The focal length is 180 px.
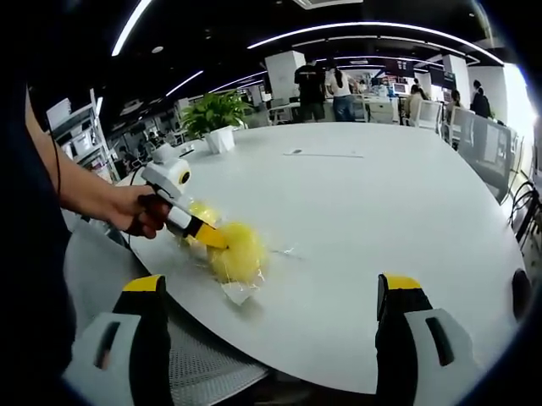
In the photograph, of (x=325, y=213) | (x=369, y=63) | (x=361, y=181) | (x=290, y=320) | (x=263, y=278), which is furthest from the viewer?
(x=369, y=63)

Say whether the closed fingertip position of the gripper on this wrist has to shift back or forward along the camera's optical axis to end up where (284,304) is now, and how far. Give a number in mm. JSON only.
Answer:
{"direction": "forward", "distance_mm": 64}

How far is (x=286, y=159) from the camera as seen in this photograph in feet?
2.047

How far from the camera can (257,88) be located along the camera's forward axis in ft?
17.174

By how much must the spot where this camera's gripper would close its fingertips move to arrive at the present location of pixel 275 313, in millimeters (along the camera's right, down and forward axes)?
(-7, 81, 56)

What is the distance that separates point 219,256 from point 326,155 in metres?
0.501

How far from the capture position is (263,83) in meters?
5.072

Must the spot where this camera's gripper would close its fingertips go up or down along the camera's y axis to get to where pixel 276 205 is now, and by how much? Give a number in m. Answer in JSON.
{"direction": "up", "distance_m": 0.043}

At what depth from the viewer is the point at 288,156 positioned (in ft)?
2.127

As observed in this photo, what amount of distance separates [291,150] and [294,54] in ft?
17.544

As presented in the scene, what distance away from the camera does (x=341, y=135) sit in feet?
2.578

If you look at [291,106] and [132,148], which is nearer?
[291,106]

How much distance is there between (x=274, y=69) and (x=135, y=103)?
4.807 m

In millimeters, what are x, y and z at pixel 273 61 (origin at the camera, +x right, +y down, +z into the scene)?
(55, -4325, 4321)

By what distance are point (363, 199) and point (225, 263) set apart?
0.956 ft

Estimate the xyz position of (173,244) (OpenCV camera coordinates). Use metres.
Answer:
(-0.213, 0.095, 0.335)

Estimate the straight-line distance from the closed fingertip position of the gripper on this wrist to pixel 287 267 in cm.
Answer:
12.2

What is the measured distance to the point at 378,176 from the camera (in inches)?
15.98

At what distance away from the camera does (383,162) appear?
0.468 metres

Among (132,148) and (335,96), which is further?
(132,148)

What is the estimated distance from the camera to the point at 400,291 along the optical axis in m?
0.067

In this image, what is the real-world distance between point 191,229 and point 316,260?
18.1cm

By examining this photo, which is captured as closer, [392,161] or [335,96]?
[392,161]

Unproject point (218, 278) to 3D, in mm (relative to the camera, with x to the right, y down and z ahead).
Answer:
(-78, 115, 236)

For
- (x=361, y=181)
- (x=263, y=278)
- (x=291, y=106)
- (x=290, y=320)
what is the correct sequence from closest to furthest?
(x=290, y=320)
(x=263, y=278)
(x=361, y=181)
(x=291, y=106)

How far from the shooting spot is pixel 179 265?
0.280 meters

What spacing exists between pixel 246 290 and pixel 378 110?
3181mm
